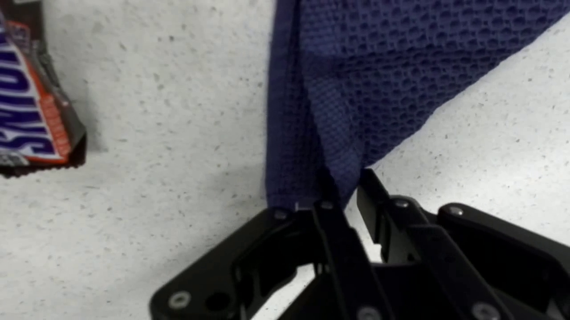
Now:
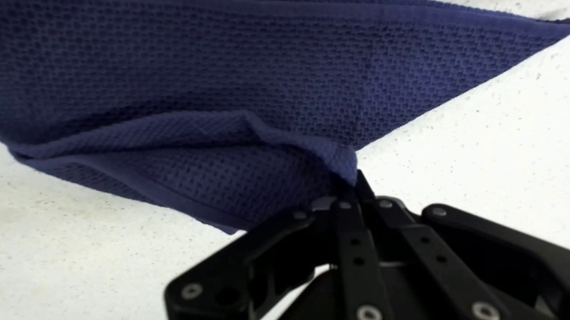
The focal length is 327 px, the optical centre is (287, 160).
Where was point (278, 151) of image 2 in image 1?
moved
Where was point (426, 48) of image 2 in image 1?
out of view
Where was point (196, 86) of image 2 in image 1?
out of view
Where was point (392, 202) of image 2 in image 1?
on the gripper
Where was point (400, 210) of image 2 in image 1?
on the gripper
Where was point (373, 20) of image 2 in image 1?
out of view
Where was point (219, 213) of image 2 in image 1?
moved
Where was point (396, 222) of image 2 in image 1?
on the gripper
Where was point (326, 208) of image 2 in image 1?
on the gripper
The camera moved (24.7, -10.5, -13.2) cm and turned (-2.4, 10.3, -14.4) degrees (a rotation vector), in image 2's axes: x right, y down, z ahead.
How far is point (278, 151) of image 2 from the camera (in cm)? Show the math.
Match in image 1: it moved, so can't triangulate
Depth ≈ 16.8 cm
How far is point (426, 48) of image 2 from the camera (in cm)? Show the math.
Match in image 1: out of view, so can't triangulate
Depth ≈ 18.4 cm
